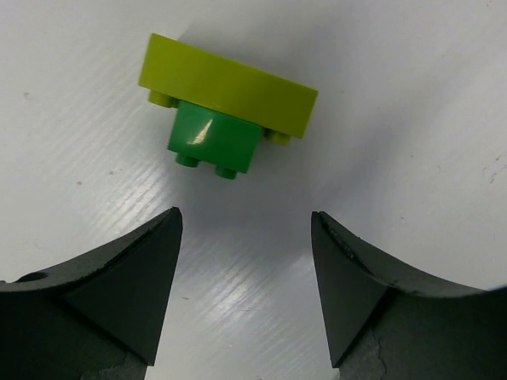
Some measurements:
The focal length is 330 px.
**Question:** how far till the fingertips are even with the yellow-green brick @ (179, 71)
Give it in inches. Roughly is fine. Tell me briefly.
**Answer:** 1 inch along the approach axis.

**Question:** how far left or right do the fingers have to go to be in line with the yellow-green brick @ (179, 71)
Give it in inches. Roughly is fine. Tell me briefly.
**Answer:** From here, 1 inch left.

